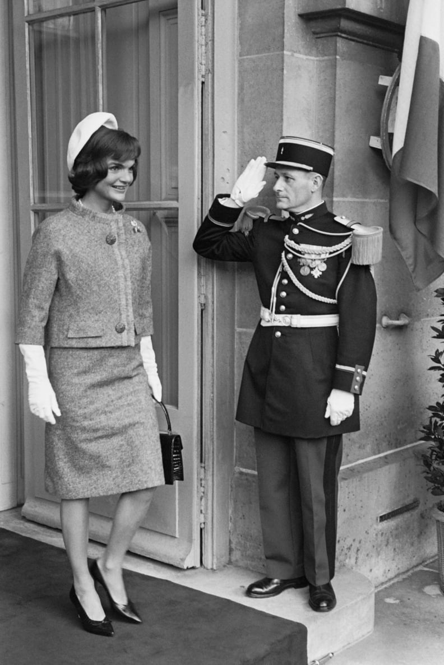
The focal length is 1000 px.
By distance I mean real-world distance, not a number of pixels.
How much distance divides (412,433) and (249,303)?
1.01 m

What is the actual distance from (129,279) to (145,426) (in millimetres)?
440

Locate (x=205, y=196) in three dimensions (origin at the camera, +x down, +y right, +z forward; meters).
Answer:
(-0.48, -0.06, 3.51)

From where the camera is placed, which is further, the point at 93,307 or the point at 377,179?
the point at 377,179

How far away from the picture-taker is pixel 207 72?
346 centimetres

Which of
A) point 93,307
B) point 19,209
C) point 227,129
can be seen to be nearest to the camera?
point 93,307

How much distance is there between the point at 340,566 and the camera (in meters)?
3.61

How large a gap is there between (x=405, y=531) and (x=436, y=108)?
5.57ft

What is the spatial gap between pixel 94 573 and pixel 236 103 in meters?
1.65

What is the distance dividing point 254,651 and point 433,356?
158 centimetres

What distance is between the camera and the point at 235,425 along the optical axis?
364cm

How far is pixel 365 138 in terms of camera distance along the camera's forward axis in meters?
3.59

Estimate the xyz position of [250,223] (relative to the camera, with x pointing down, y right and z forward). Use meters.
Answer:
(-0.37, 0.10, 3.42)

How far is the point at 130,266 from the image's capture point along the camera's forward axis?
117 inches

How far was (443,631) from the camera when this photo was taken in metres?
3.53

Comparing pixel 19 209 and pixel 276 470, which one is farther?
pixel 19 209

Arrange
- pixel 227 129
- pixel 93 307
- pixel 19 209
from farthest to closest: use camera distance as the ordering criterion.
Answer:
pixel 19 209
pixel 227 129
pixel 93 307

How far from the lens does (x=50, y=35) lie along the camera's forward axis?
3955 millimetres

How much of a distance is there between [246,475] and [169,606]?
611 mm

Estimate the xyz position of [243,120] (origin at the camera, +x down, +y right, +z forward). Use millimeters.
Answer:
(-738, 73, 3479)

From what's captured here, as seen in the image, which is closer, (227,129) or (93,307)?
(93,307)

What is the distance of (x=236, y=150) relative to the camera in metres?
3.51

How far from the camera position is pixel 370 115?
3598mm
